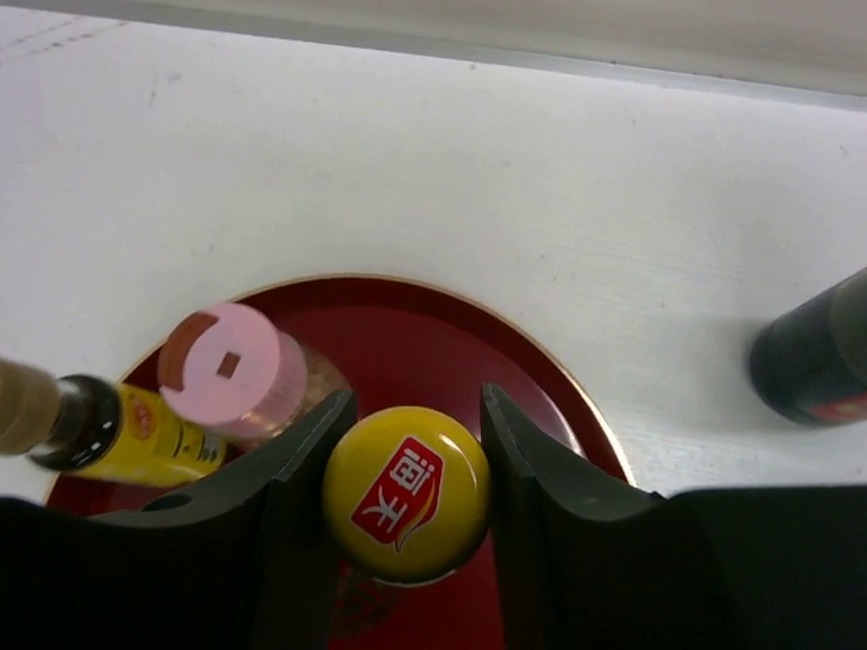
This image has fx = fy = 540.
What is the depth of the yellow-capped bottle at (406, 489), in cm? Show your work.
Actual span ~ 3.1 cm
Edge pixels: (406, 406), (406, 585)
Span in the image = 585 - 406 = 179 px
Depth = focal length * actual span / span in the image = 540 * 3.1 / 179 = 9.4 cm
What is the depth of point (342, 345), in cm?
31.0
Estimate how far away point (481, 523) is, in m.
0.10
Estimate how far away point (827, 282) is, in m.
0.32
